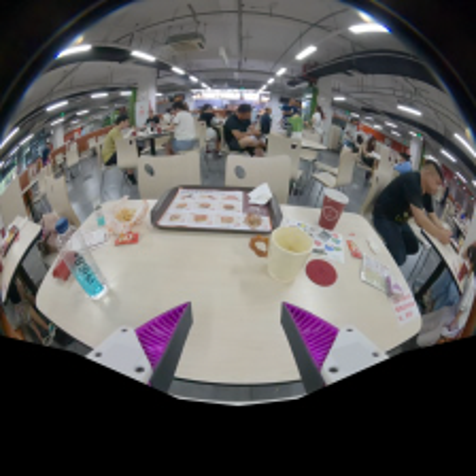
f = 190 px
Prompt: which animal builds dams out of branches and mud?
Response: The beaver

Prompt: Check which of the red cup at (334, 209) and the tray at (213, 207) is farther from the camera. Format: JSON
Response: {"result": "tray"}

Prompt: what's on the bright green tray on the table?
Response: The tray is dark brown, not green; it has a printed paper liner and a white napkin.

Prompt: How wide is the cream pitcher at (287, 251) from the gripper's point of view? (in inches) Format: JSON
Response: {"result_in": 4.0}

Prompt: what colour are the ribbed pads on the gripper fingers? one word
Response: Purple

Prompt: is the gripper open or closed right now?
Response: The gripper is open.

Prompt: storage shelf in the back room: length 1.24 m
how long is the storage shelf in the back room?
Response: 1.24 m

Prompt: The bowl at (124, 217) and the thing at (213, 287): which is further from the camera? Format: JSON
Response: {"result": "bowl"}

